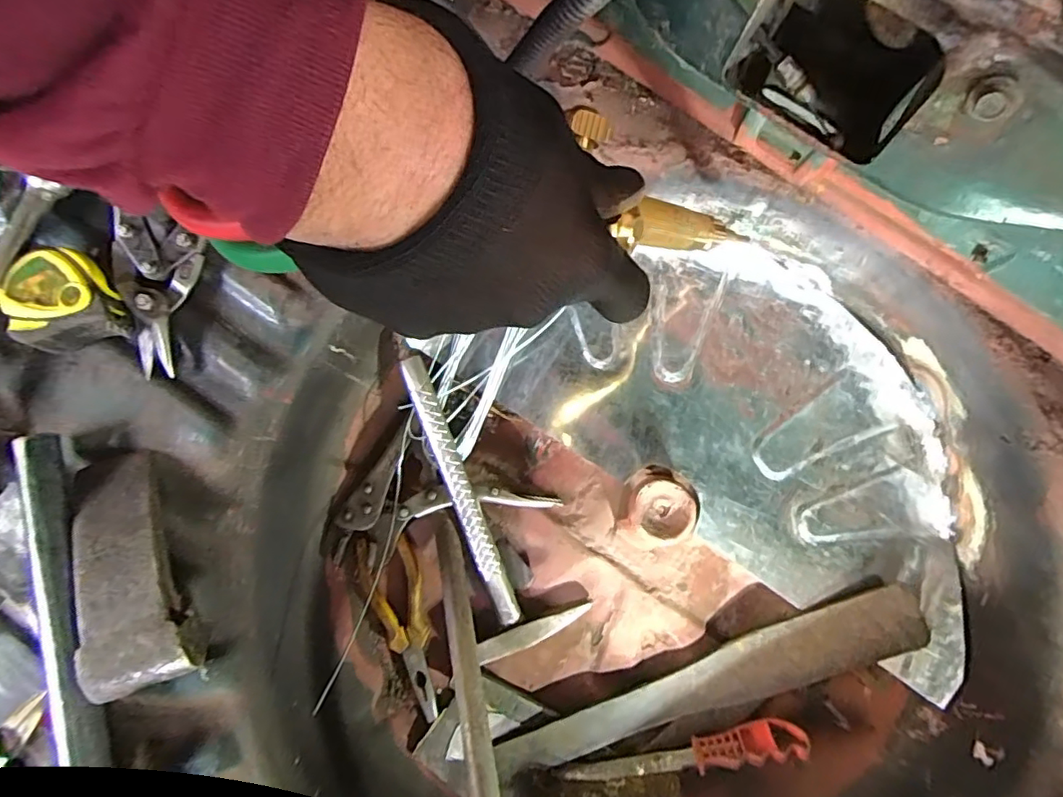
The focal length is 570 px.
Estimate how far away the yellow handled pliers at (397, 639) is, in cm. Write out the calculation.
Opposite edges: (362, 538), (430, 723)
Actual span parallel to the image plane ≈ 17.5 cm
Apparent span = √((430 - 362)² + (723 - 538)²) = 197 px
Depth = focal length × actual span / apparent span = 570 × 17.5 / 197 = 50.6 cm
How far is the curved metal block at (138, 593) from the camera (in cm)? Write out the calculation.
Opposite edges: (111, 459), (176, 679)
Actual span parallel to the image plane ≈ 15.3 cm
Apparent span = √((176 - 111)² + (679 - 459)²) = 229 px
Depth = focal length × actual span / apparent span = 570 × 15.3 / 229 = 38.1 cm
